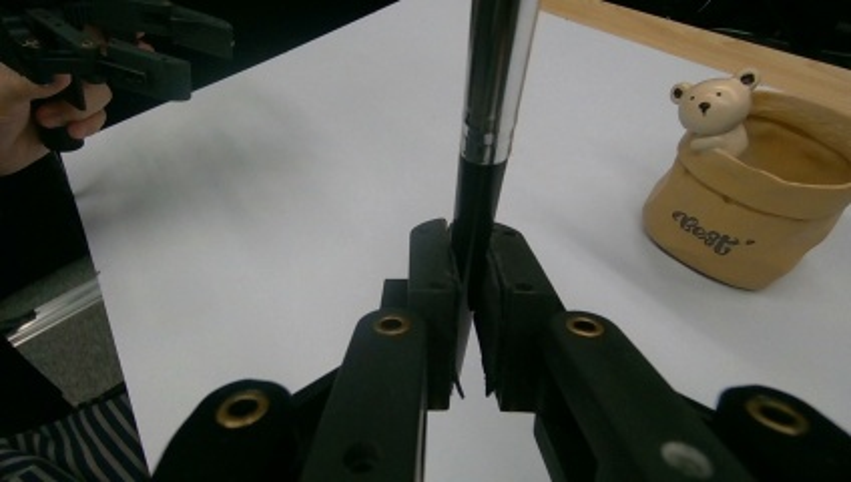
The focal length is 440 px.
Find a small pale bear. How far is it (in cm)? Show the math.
Pixel: (713, 101)
Opposite edges: (704, 149), (716, 79)
Apparent span = √((716 - 704)² + (149 - 79)²) = 71 px
Real span ≈ 3.0 cm
Distance = focal length × real span / apparent span = 440 × 3.0 / 71 = 18.6 cm
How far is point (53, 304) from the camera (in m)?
1.194
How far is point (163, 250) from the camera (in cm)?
31.6
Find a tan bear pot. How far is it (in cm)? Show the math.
Pixel: (739, 211)
Opposite edges: (706, 273), (804, 101)
Apparent span = √((804 - 706)² + (273 - 101)²) = 198 px
Real span ≈ 9.7 cm
Distance = focal length × real span / apparent span = 440 × 9.7 / 198 = 21.6 cm
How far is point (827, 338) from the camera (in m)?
0.214
